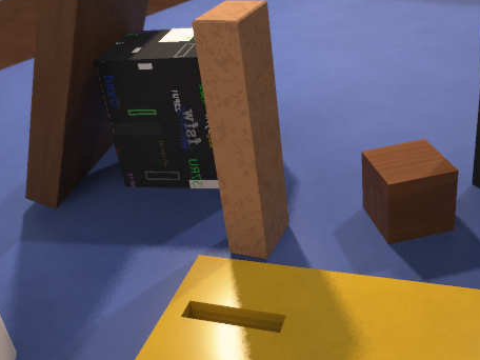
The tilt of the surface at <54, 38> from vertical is 0°.
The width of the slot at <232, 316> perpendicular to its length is 1.0 cm.
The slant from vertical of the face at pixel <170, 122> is 0°.
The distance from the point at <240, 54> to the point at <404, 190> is 10.6 cm.
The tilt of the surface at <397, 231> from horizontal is 90°.
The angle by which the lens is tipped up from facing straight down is 59°.
